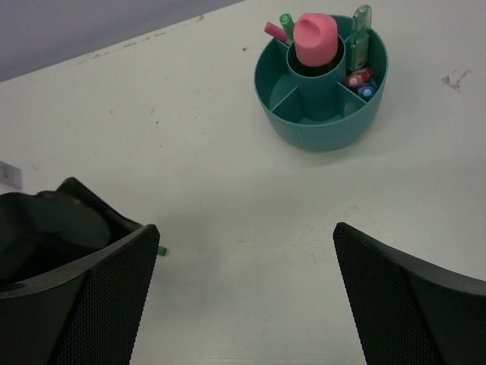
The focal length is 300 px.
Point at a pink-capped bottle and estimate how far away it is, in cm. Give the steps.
Pixel: (315, 39)
Opposite edges: (294, 39), (337, 39)
Span in pixels = 337 − 294 = 43 px
True span ≈ 4.1 cm
Depth = focal length × true span ÷ span in pixels = 300 × 4.1 ÷ 43 = 28.6 cm
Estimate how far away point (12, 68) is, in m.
0.669
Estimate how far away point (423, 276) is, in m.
0.081
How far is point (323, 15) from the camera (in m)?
0.279
